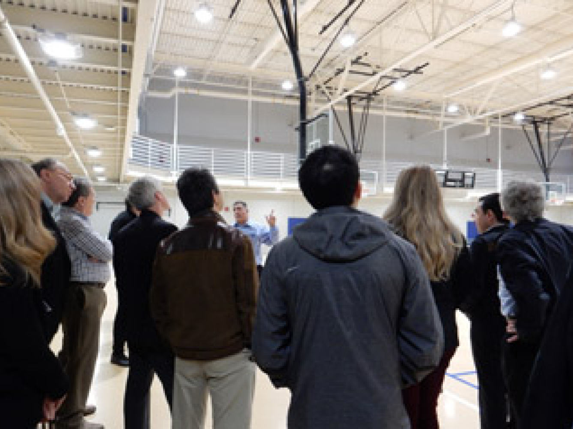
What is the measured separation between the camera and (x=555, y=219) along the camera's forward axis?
23129 millimetres

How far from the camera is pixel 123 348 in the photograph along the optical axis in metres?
4.93

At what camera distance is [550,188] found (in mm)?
18155

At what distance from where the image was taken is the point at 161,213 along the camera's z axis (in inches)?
107

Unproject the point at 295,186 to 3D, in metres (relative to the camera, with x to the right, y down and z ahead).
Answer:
(0.35, -1.06, 17.41)

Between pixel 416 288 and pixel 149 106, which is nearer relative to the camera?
pixel 416 288

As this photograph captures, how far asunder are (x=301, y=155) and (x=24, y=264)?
7833 millimetres

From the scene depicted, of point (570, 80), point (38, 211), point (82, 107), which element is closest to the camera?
point (38, 211)

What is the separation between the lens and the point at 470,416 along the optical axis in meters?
3.55

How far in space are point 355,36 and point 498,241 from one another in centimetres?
973

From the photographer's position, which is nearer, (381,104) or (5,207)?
(5,207)

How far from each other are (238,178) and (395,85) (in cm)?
633

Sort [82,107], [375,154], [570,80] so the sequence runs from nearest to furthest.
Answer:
[82,107], [570,80], [375,154]

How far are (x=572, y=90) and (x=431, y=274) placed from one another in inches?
563

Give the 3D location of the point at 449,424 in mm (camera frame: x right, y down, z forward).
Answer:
(1221, 1572, 3392)

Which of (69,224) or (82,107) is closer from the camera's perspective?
(69,224)

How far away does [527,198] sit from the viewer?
241 centimetres

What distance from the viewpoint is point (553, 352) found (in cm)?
94

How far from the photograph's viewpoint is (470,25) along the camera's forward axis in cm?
936

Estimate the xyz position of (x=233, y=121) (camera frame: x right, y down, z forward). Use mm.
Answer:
(-2178, -3835, 18731)

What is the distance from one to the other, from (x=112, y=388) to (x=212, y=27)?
10721mm

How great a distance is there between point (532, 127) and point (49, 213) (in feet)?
75.5

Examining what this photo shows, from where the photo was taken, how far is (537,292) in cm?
218
